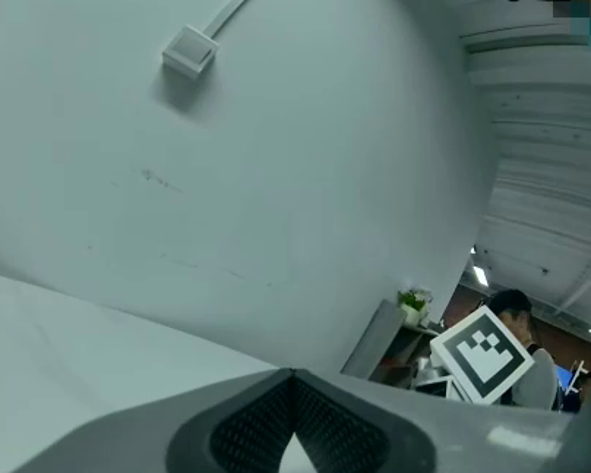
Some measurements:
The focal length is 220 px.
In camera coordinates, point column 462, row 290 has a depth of 3.510 meters.
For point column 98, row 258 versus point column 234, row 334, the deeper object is point column 234, row 334.
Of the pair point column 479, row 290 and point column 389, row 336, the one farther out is point column 479, row 290.
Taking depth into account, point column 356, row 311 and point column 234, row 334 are 0.472 meters apart.
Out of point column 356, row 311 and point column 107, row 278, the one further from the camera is point column 356, row 311.
